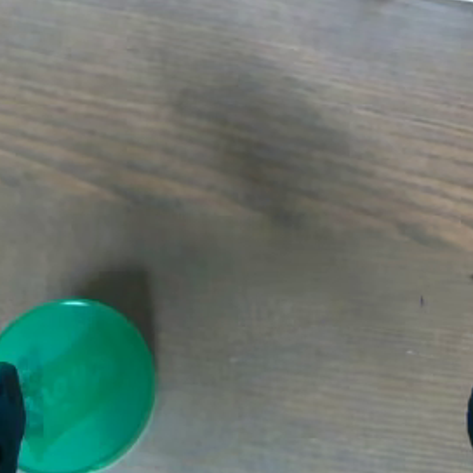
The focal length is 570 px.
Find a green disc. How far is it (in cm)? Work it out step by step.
Location: (73, 348)
Edge pixels: (48, 304), (104, 467)
Apparent size = √((104 - 48)² + (467 - 304)²) = 172 px
True size ≈ 6.3 cm
Distance from the camera = focal length × true size / apparent size = 570 × 6.3 / 172 = 20.9 cm
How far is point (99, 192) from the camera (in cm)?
33.1
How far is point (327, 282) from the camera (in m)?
0.328
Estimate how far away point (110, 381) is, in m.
0.212
